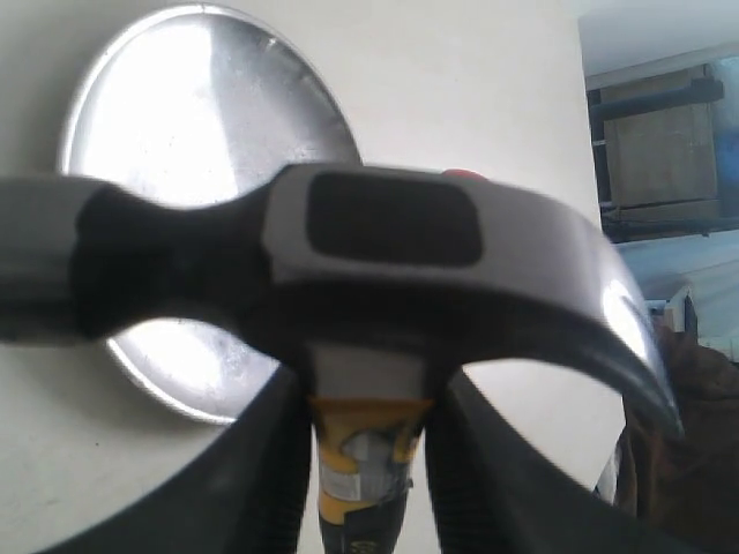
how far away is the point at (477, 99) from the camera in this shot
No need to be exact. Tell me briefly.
57cm from the camera.
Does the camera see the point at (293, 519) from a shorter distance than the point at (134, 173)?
Yes.
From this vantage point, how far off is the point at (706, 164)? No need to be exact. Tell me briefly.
298cm from the camera.
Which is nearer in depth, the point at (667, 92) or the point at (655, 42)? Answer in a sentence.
The point at (655, 42) is nearer the lens.
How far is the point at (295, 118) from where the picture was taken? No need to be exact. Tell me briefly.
Approximately 32cm.
